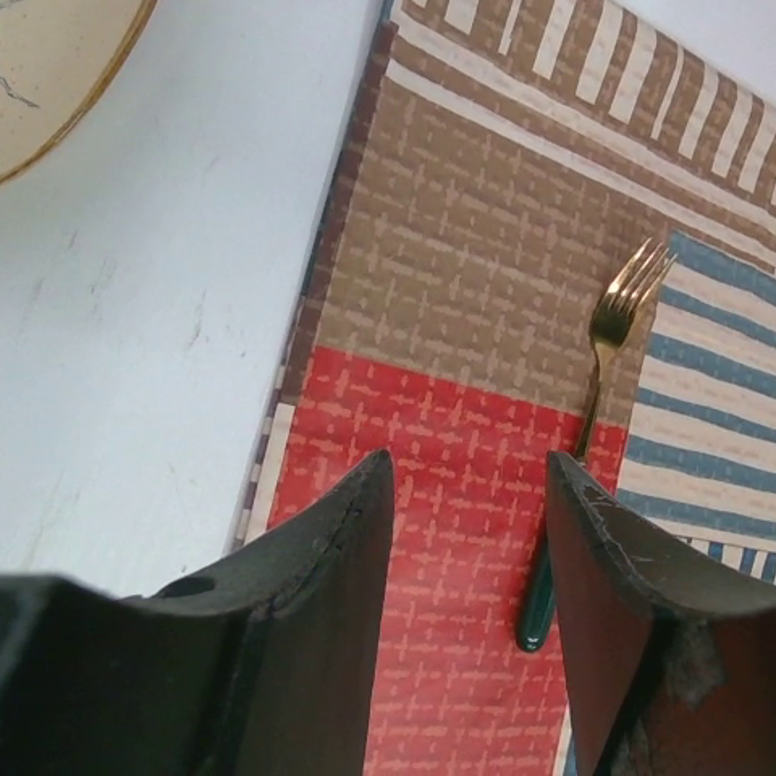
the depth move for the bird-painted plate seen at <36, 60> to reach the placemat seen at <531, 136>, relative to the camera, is farther
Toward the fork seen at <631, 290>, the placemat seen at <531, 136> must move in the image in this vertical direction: down.
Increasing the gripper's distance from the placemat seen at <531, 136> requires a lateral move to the left.
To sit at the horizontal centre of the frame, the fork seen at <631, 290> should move left.
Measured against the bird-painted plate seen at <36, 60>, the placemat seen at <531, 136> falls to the right in the image.
